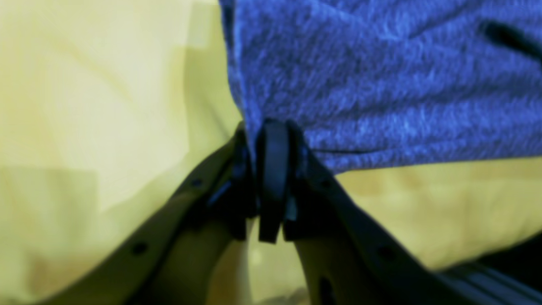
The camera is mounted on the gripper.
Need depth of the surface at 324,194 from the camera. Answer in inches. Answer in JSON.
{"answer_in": 3.2}

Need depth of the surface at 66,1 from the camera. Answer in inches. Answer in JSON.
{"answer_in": 3.7}

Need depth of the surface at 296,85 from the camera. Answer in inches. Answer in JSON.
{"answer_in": 4.8}

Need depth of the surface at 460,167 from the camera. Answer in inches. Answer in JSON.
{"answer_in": 6.4}

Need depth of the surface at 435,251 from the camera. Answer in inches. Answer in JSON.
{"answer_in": 6.7}

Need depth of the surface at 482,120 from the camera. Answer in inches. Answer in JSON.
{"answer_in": 6.0}

